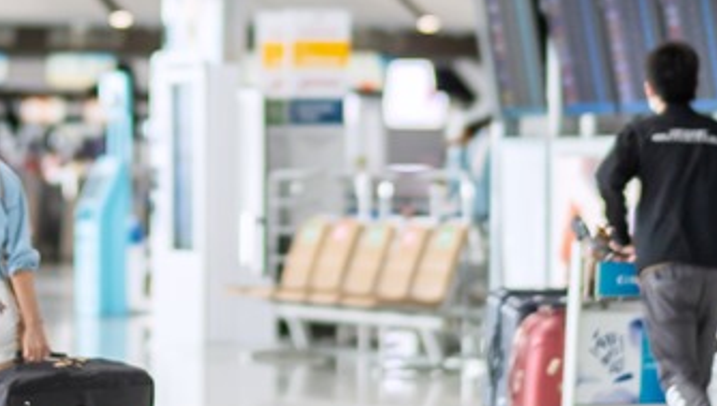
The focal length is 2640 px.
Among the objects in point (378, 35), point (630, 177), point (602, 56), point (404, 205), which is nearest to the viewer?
point (630, 177)

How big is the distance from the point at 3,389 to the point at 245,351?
10.7 metres

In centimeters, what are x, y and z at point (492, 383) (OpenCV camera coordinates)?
(54, 73, 1071)

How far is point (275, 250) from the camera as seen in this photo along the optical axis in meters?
19.3

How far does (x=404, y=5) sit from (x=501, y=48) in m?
20.7

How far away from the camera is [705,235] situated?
9.62m

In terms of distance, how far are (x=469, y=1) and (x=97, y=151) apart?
8.11 meters

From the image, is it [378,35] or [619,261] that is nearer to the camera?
[619,261]

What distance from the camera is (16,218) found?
27.0 ft

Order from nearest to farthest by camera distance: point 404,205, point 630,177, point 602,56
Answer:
point 630,177 → point 602,56 → point 404,205

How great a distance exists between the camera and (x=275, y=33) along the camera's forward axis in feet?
65.7

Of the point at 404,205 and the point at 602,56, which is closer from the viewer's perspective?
the point at 602,56

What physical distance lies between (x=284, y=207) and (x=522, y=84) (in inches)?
176

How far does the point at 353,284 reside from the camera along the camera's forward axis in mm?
17487

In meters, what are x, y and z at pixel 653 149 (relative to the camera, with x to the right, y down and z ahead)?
(1.07, -0.20, 9.65)

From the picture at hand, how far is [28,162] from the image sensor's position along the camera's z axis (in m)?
38.3

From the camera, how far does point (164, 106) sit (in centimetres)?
2059

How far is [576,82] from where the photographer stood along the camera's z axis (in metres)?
14.8

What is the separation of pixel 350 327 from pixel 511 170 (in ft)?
15.6

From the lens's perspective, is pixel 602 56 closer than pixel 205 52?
Yes

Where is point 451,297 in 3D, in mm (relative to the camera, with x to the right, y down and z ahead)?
(591, 599, 16869)

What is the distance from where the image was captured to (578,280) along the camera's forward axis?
396 inches

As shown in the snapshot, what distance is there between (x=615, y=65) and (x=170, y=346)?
5769mm
